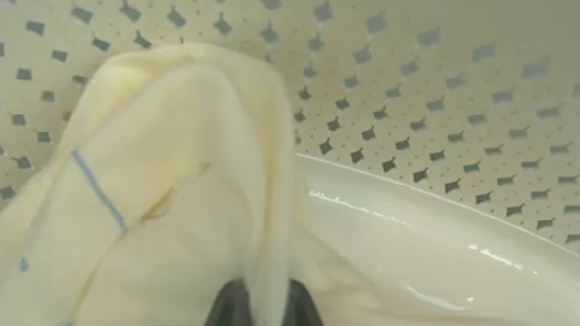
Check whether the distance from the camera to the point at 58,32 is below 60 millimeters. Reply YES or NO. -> NO
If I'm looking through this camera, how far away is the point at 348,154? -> approx. 195 millimeters
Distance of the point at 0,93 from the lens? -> approx. 147 millimeters
